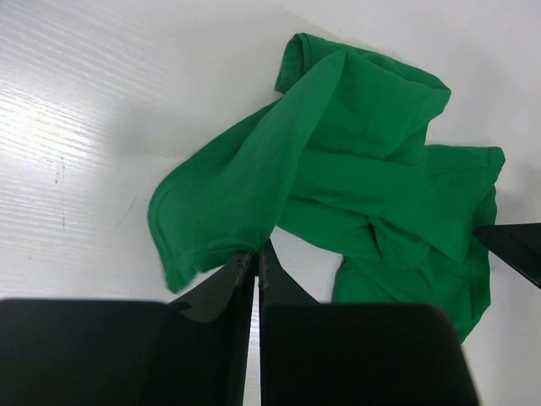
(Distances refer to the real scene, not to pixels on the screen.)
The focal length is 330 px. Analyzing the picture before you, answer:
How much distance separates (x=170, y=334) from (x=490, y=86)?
482 millimetres

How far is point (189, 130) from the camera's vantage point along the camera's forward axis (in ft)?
0.864

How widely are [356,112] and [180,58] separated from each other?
0.482ft

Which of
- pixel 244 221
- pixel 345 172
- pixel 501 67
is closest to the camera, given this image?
pixel 244 221

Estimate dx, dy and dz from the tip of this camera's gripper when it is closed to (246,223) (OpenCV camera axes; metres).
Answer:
(-0.006, -0.008, 0.014)

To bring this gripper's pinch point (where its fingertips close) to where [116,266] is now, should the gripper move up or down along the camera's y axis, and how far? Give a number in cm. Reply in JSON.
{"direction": "down", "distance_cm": 3.1}

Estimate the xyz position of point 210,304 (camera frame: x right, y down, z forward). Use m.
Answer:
(-0.014, 0.023, 0.077)

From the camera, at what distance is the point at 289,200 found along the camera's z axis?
11.31 inches

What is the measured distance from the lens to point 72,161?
23.4 cm

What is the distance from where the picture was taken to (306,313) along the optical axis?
0.034 metres

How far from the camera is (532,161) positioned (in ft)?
1.497

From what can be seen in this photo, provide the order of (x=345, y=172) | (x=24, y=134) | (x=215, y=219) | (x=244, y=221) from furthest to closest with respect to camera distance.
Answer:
(x=345, y=172) > (x=24, y=134) > (x=215, y=219) > (x=244, y=221)

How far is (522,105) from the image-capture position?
1.401ft

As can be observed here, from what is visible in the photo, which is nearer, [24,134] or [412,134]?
[24,134]

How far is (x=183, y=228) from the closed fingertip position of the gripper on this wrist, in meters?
0.079

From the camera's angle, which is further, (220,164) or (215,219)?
(220,164)

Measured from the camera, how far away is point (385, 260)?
345 mm

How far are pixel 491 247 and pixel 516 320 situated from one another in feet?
0.782

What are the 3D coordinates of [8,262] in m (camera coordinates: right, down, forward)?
(-0.182, 0.039, 0.228)

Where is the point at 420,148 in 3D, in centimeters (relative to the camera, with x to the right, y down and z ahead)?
(14.6, -5.6, 32.2)

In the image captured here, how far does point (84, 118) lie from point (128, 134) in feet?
0.097

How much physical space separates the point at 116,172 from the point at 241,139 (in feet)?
0.321

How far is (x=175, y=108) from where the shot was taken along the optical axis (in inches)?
10.09

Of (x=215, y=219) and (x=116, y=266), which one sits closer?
(x=215, y=219)

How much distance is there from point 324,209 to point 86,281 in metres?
0.202

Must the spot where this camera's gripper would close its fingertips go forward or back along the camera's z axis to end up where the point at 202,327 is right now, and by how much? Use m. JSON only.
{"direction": "back", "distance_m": 0.105}

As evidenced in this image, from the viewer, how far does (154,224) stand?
10.00 inches
